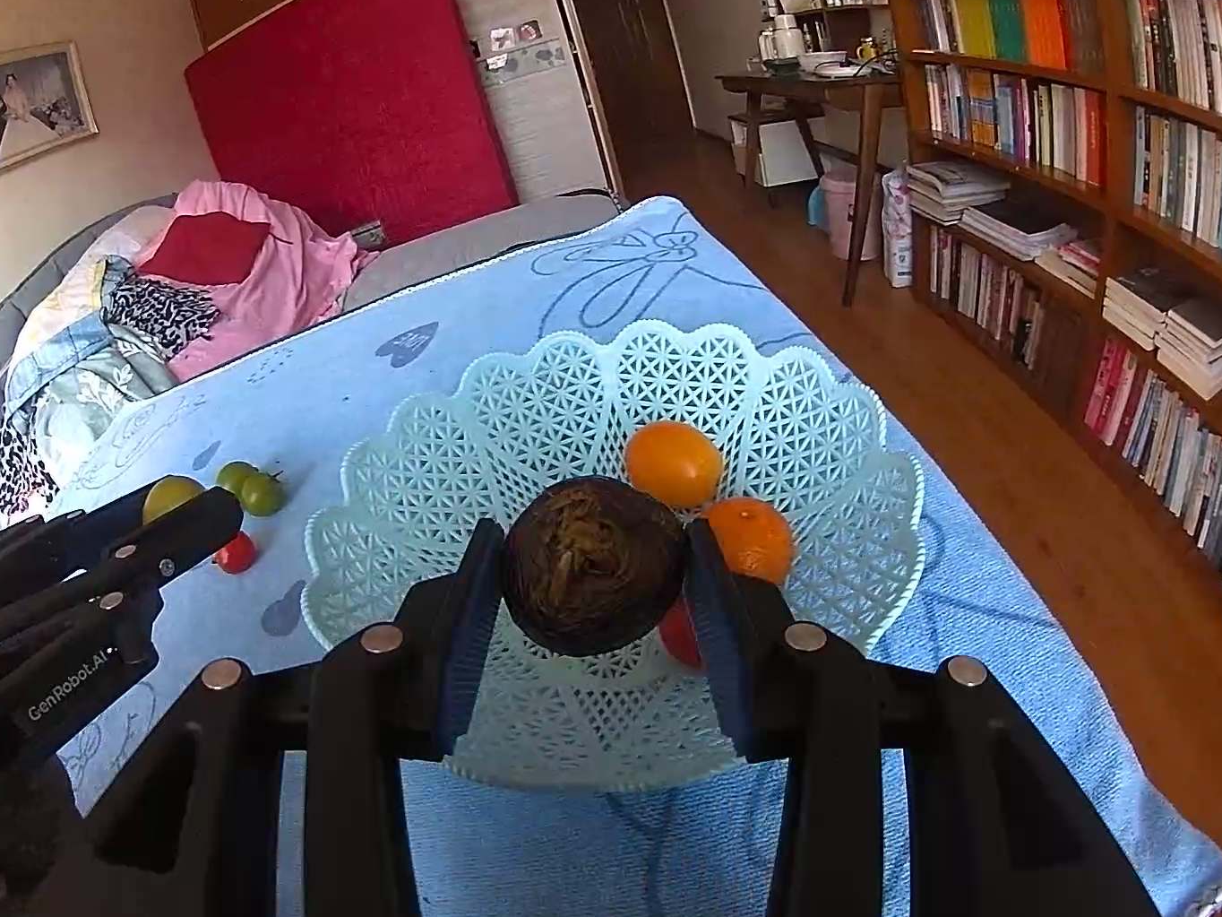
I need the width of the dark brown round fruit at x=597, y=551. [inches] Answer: Around 1.5 inches, I'd say.
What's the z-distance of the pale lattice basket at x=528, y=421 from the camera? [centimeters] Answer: 27.3 centimeters or so.
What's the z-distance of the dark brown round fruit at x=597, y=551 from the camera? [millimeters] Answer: It's 106 millimeters away.
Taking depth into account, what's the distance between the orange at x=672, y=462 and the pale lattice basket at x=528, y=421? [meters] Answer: It's about 0.081 meters.
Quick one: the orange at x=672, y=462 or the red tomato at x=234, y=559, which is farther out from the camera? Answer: I think the red tomato.
